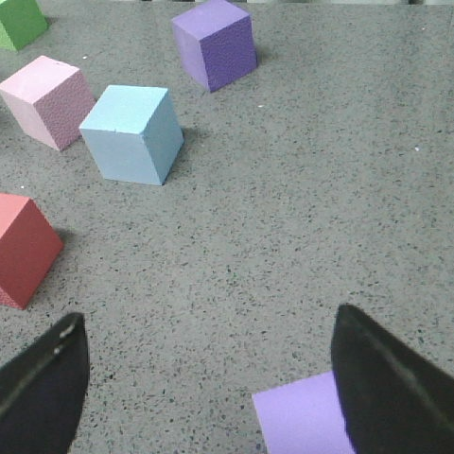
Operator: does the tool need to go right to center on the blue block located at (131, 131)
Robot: no
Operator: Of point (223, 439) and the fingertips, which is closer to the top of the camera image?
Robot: the fingertips
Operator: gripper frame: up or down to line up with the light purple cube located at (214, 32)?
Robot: up
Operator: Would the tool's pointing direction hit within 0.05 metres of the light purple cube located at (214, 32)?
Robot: no
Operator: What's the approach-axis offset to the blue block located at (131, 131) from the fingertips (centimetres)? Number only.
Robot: 27.0
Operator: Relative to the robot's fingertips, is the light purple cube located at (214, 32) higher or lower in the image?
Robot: higher
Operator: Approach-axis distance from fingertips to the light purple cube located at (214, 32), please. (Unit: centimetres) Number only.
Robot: 38.2
